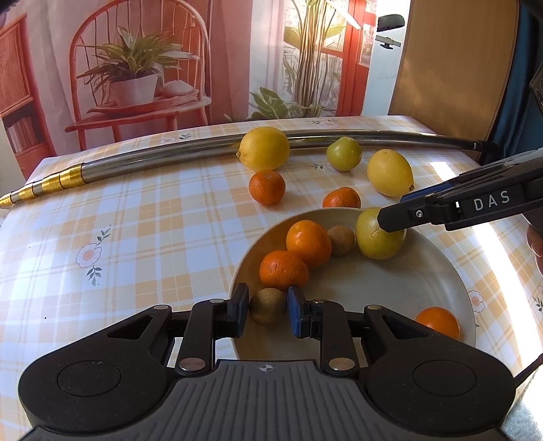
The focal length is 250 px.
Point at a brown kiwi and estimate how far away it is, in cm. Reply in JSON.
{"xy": [341, 240], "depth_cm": 20.6}
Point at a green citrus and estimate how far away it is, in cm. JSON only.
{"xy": [343, 153], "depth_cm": 30.1}
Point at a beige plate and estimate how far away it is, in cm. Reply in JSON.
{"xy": [424, 271], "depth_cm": 20.0}
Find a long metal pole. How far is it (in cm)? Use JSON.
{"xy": [169, 158], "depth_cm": 30.9}
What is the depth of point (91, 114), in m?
0.562
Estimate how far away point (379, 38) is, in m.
0.709
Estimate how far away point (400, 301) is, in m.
0.186
